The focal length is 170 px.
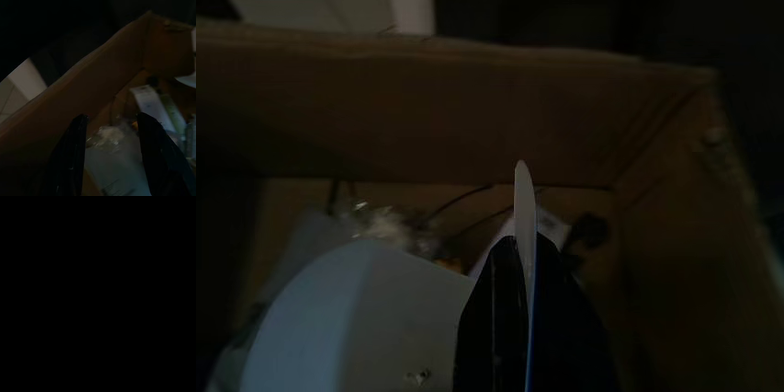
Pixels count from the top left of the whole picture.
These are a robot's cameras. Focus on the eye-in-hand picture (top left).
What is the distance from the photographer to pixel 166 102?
0.365 metres

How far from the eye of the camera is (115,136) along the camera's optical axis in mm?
332

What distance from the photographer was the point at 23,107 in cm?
23.8

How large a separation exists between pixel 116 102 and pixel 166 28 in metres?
0.192

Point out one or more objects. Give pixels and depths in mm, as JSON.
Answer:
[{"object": "white tube", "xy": [148, 102], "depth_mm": 358}]

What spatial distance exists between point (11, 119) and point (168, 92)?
0.346 m

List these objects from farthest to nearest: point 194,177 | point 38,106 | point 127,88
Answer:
1. point 127,88
2. point 38,106
3. point 194,177

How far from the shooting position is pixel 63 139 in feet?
0.269

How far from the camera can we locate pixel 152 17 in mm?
342

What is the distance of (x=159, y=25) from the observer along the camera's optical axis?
34.4 centimetres

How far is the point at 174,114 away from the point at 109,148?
0.151 meters

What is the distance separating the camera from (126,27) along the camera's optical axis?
316 millimetres

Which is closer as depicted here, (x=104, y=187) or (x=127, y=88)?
(x=104, y=187)

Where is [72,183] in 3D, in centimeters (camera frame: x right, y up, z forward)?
(-1.0, -3.3, 6.5)

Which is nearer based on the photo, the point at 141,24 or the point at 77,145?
the point at 77,145

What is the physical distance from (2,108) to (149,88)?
82.6 cm

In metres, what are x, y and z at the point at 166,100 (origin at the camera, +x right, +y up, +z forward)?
(0.151, -0.005, 0.369)

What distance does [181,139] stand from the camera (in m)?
0.316
